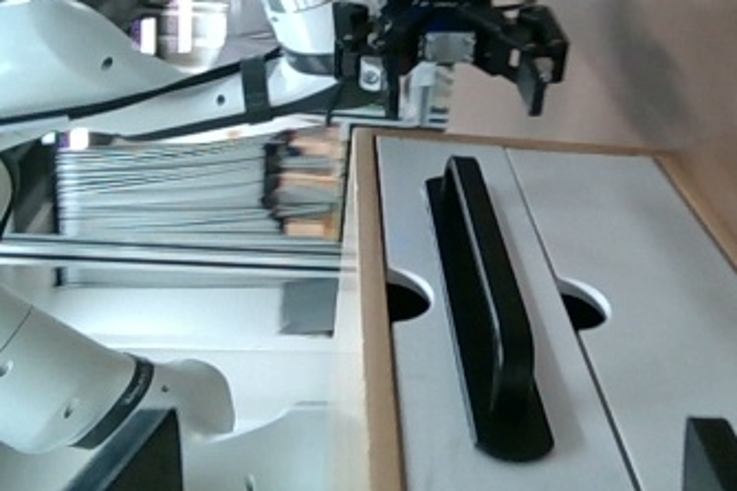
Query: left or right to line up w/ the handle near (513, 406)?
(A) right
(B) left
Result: A
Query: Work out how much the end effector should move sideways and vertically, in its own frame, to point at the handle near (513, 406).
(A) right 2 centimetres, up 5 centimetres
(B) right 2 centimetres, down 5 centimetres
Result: B
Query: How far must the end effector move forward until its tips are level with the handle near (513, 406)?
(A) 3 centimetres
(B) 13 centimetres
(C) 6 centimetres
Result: B
